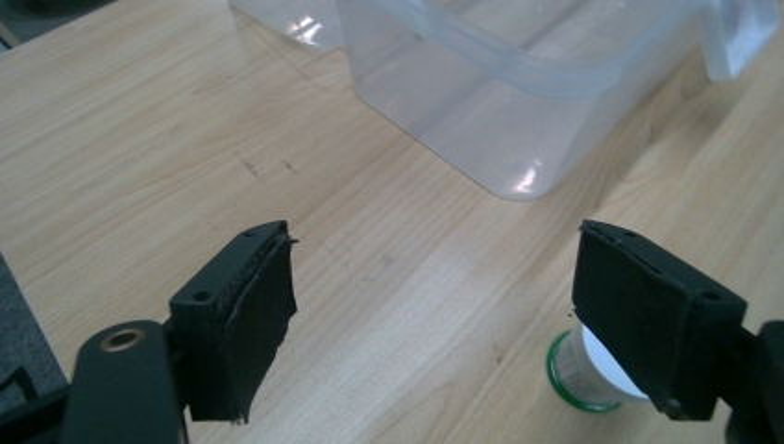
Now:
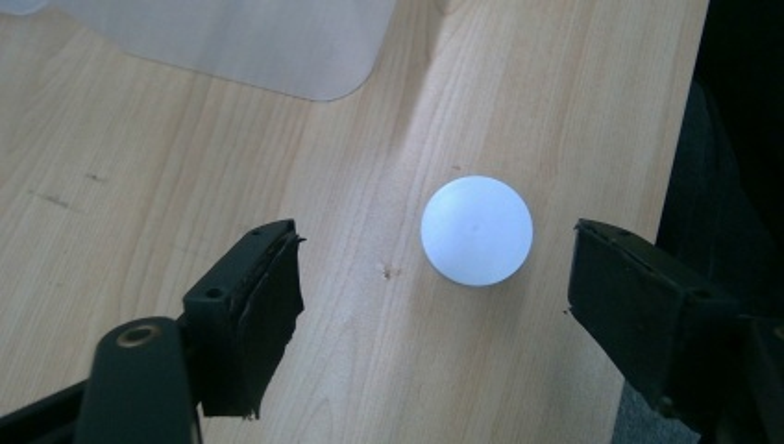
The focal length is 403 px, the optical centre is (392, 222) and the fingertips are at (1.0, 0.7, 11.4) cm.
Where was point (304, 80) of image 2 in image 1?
[490, 173]
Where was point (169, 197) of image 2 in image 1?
[338, 206]
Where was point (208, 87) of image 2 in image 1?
[409, 146]
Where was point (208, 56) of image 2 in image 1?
[421, 123]
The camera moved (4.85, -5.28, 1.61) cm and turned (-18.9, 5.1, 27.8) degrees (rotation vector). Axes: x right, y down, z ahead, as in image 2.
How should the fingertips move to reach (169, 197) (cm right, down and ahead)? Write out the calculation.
In image 1: (338, 206)
Lens distortion: small
With the camera's turn undone = (338, 206) rotated by (18.9, -5.1, -27.8) degrees = (263, 109)
Parallax in x = 263 − 169 = 94 px
Pixels from centre = 263 − 392 = -129 px
Depth = (focal length × move right − pixels from centre × move ahead) / parallax = (403 × 4.85 − (-129) × 1.61) / 94 = (1954.55 − (-207.69)) / 94 = 2162.24 / 94 = 23.0 cm
Right of the camera = (x − centre x) × depth / focal length = (169 − 392) × 23.0 / 403 = -12.7 cm
Down from the camera = (y − centre y) × depth / focal length = (197 − 222) × 23.0 / 403 = -1.4 cm
From the fingertips = (right, down, depth) − fingertips = (-12.7, -1.4, 23.0) − (1.0, 0.7, 11.4) = (-13.7, -2.1, 11.6) cm
Is that point where the fingertips would close? no
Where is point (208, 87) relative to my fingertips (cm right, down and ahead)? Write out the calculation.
In image 1: (409, 146)
Lens distortion: small
With the camera's turn undone = (409, 146) rotated by (18.9, -5.1, -27.8) degrees = (297, 8)
Parallax in x = 297 − 208 = 89 px
Pixels from centre = 297 − 392 = -95 px
Depth = (focal length × move right − pixels from centre × move ahead) / parallax = (403 × 4.85 − (-95) × 1.61) / 89 = (1954.55 − (-152.95)) / 89 = 2107.5 / 89 = 23.7 cm
Right of the camera = (x − centre x) × depth / focal length = (208 − 392) × 23.7 / 403 = -10.8 cm
Down from the camera = (y − centre y) × depth / focal length = (87 − 222) × 23.7 / 403 = -7.9 cm
From the fingertips = (right, down, depth) − fingertips = (-10.8, -7.9, 23.7) − (1.0, 0.7, 11.4) = (-11.8, -8.6, 12.3) cm
Is that point where the fingertips would close? no
